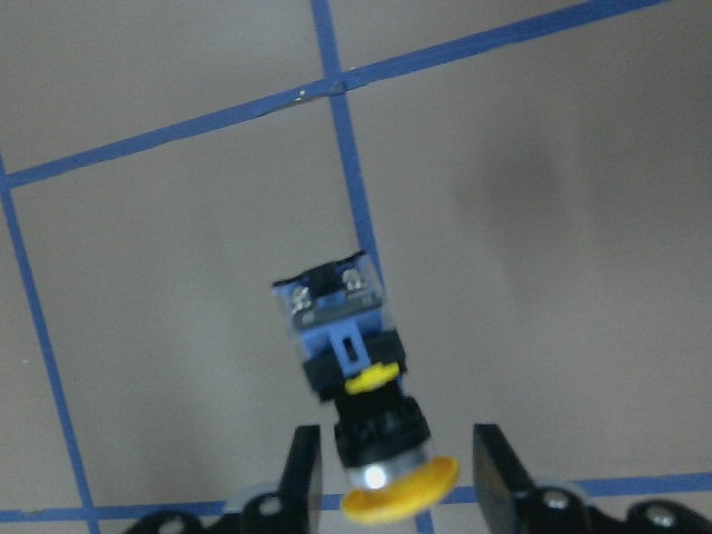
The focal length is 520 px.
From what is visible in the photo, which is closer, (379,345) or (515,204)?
(379,345)

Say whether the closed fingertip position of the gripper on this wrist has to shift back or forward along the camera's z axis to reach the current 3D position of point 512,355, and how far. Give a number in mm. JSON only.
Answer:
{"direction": "forward", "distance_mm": 117}

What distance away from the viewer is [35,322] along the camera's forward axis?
0.359m

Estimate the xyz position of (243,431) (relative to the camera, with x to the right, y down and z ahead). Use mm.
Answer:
(-72, 103, 326)

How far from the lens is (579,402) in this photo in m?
0.271

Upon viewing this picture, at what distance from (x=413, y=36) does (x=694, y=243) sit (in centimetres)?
17.4

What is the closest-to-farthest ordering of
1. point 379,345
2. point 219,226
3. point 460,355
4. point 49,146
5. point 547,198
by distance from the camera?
point 379,345 < point 547,198 < point 460,355 < point 219,226 < point 49,146

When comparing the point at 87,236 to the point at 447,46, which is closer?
the point at 447,46

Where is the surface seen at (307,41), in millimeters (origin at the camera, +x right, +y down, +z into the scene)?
(-27, -126, 285)

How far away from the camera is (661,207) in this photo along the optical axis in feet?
0.821

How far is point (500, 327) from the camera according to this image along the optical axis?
277 millimetres

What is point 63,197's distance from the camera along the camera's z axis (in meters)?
0.340

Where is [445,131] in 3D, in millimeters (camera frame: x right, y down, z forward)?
(46, -72, 272)

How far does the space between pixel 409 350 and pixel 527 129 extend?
5.25 inches

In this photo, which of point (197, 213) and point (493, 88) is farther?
point (197, 213)

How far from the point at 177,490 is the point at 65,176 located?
221 mm

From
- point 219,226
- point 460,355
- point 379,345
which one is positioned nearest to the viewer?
point 379,345

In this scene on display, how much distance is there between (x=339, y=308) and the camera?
6.77 inches

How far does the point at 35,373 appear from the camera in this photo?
36.5 cm

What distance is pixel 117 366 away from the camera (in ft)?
1.133

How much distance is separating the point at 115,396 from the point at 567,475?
287mm

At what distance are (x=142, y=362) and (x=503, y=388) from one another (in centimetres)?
22.8

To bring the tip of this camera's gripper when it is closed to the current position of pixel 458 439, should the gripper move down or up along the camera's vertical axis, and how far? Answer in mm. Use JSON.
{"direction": "down", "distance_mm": 39}

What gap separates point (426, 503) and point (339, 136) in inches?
7.79

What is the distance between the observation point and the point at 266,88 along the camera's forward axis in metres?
0.295

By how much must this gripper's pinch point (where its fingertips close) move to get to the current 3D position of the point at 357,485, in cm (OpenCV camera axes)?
(-1.2, 1.1, 0.2)

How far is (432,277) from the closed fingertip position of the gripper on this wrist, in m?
0.137
